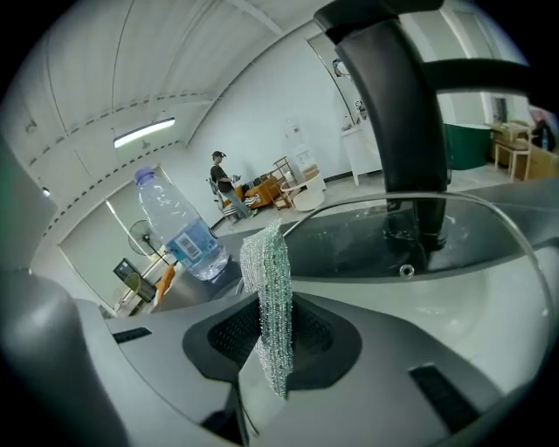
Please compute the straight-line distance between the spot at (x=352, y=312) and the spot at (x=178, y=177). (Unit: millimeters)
4182 millimeters.
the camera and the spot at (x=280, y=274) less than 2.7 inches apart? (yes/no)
No.
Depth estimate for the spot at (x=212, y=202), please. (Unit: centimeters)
366.8 centimeters.
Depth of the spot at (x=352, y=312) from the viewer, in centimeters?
6.2 centimeters.
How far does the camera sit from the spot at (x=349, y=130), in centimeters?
131.1 centimeters.
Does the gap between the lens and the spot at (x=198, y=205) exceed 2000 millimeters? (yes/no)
Yes.
